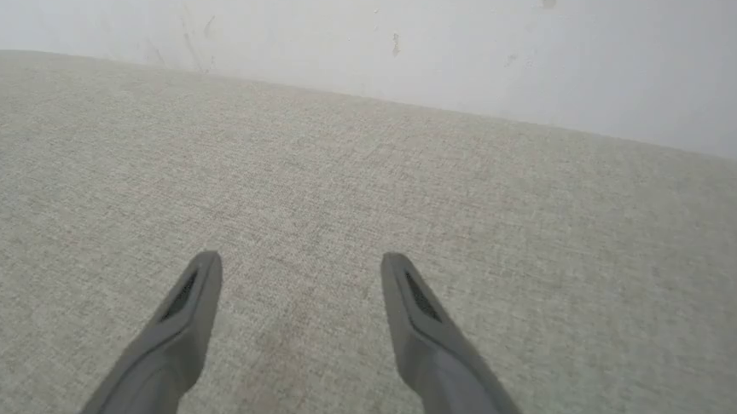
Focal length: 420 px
Which sits further from the lens, the faint brownish stain at (x=285, y=335) or point (x=175, y=159)?
point (x=175, y=159)

depth of point (x=69, y=255)
5.2 in

What's the depth of point (x=243, y=332) in this frame?
4.4 in

How far off is point (x=82, y=83) from whoever took this picture?
11.6 in

What's the distance to point (x=513, y=313) from the camera position?
4.7 in

For this image, determine the depth of point (x=572, y=148).
9.1 in

Need depth of point (x=721, y=370) from the camera.
4.2 in

